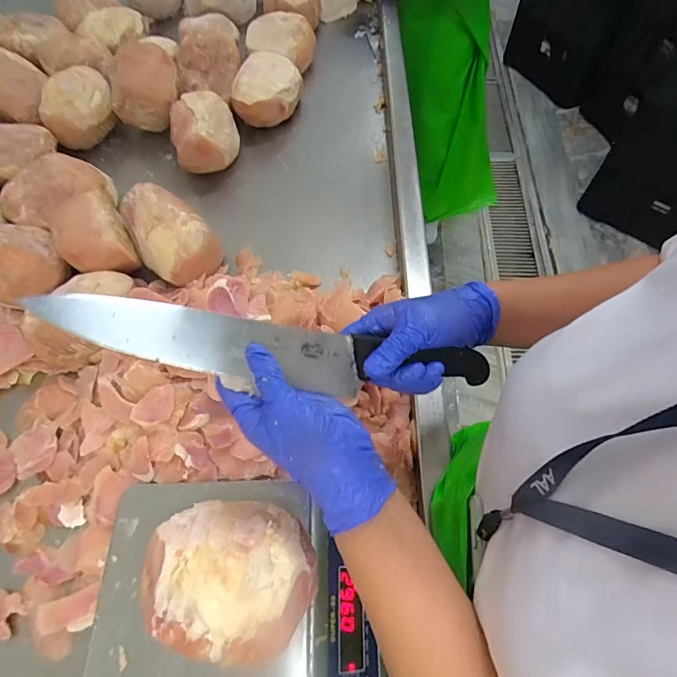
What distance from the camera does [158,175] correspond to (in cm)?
80.3

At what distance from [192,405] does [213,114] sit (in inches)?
20.45

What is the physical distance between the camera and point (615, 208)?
1.613 metres

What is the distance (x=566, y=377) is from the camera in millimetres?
256

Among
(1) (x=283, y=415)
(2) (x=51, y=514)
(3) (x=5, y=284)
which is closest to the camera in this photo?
(1) (x=283, y=415)

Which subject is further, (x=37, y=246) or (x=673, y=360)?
(x=37, y=246)

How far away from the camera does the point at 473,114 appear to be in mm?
1259

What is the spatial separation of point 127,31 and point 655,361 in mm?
1117

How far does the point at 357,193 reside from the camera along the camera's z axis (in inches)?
29.88

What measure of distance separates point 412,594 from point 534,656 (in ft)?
0.248

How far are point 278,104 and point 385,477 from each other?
2.409ft

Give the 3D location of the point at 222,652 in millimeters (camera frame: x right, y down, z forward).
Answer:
(-76, 206, 281)

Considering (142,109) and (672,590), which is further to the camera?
(142,109)

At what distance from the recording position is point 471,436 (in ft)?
1.686

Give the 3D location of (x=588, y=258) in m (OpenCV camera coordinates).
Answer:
(0.996, -0.317, 1.704)

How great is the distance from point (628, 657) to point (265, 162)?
821mm

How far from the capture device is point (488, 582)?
28.0 centimetres

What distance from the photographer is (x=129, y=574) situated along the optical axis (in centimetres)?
38.5

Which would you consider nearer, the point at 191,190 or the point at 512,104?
the point at 191,190

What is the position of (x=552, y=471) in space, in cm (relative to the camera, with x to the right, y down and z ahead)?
(12.0, 7.5, 24.0)

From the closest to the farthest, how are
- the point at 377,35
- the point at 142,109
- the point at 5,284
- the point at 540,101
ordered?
1. the point at 5,284
2. the point at 142,109
3. the point at 377,35
4. the point at 540,101

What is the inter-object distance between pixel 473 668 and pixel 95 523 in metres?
0.420

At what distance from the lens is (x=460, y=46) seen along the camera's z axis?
1019 millimetres
